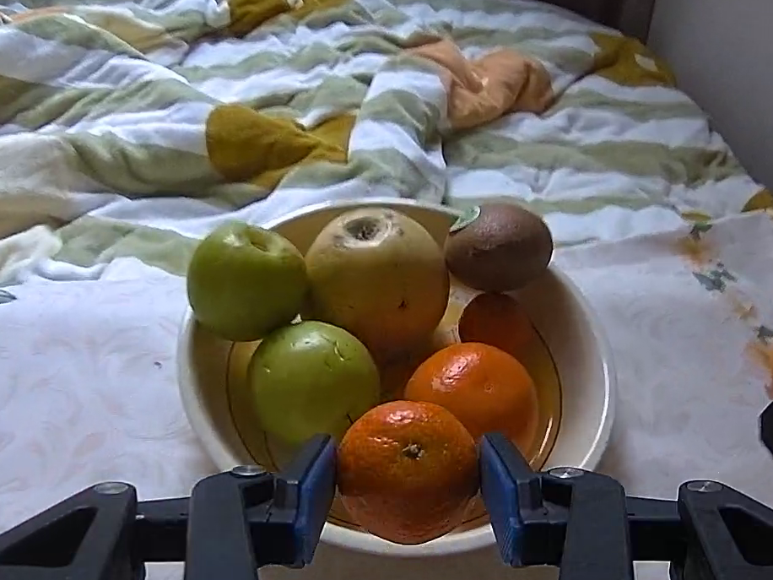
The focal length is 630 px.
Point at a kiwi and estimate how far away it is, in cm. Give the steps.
Location: (498, 246)
Opposite edges: (464, 283), (538, 216)
Apparent span = sqrt((538 - 464)^2 + (283 - 216)^2) = 100 px
Physical span: about 4.7 cm
Depth = focal length * physical span / apparent span = 630 * 4.7 / 100 = 29.6 cm
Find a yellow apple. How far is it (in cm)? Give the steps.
Location: (378, 276)
Opposite edges: (316, 236), (440, 319)
Apparent span = sqrt((440 - 316)^2 + (319 - 236)^2) = 149 px
Physical span: about 6.4 cm
Depth = focal length * physical span / apparent span = 630 * 6.4 / 149 = 27.1 cm
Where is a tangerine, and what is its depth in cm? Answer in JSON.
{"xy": [408, 459], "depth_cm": 13.2}
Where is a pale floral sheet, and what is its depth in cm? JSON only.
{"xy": [12, 392], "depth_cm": 25.5}
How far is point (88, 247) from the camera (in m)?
0.562
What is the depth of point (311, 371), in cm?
22.9
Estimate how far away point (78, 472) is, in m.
0.236
